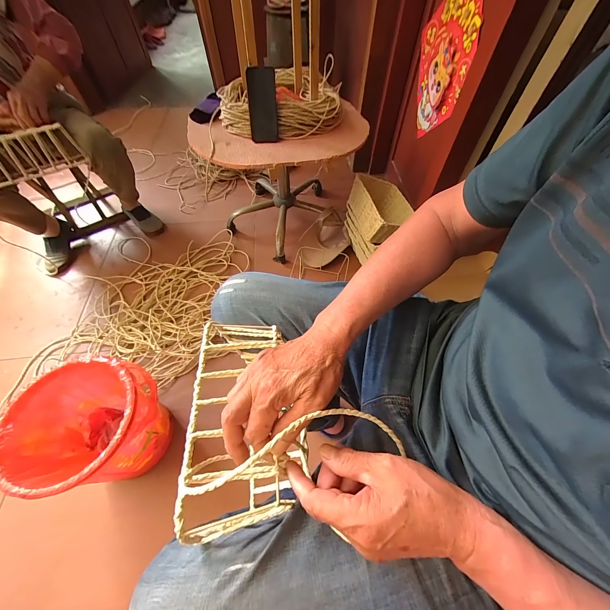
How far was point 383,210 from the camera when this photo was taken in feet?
3.299

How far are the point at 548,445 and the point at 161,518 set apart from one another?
2.680 feet

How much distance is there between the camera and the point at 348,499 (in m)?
0.237

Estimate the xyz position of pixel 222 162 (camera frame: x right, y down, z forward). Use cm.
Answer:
(-22.2, -38.2, 72.8)

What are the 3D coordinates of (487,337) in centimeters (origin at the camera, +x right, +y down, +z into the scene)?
(19.2, 3.4, 28.6)

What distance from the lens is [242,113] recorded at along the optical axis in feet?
2.373

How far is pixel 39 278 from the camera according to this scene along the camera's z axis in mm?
1007

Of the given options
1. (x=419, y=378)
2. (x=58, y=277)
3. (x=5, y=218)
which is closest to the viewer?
(x=419, y=378)

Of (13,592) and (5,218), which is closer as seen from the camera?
(13,592)

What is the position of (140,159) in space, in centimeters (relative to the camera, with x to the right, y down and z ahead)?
(-86.5, -76.3, 142.6)

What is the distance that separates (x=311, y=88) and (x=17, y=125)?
2.751 feet

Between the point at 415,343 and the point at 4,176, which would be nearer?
the point at 415,343

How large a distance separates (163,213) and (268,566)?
1.273 meters

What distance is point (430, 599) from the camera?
250 mm

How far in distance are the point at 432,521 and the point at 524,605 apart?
7.3 centimetres

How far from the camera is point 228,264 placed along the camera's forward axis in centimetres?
104.3

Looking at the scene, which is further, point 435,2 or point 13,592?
point 435,2

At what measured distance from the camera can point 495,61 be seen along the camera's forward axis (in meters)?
0.563

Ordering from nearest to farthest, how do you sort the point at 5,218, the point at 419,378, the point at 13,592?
the point at 419,378, the point at 13,592, the point at 5,218

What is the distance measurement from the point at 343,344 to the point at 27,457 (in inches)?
26.16

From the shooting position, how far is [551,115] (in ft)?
0.781

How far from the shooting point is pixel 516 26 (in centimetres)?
52.4

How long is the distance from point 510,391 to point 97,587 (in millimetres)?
889
